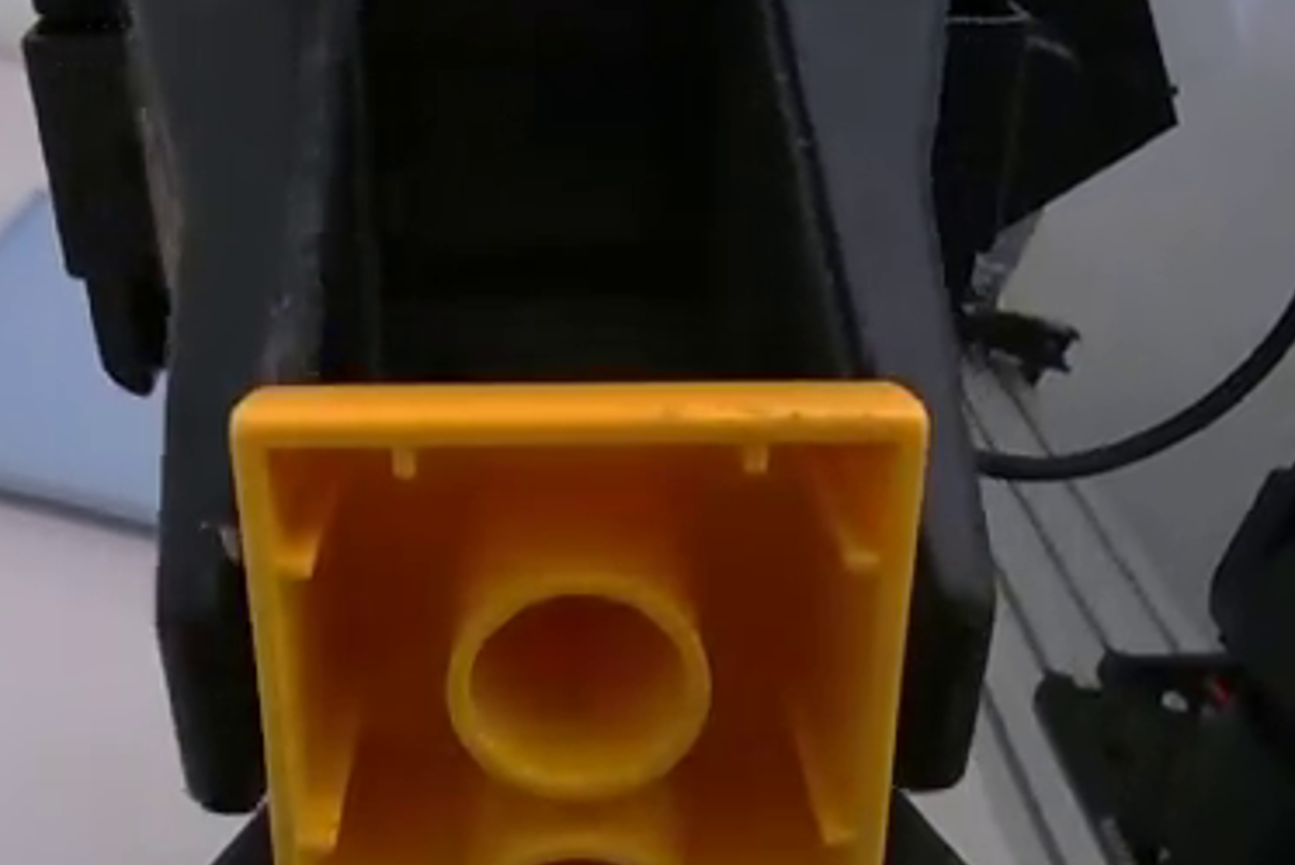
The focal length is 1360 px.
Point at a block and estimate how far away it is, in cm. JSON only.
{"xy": [578, 557], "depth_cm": 6.6}
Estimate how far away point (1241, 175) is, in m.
0.831
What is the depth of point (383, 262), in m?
0.142
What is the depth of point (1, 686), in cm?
42.9
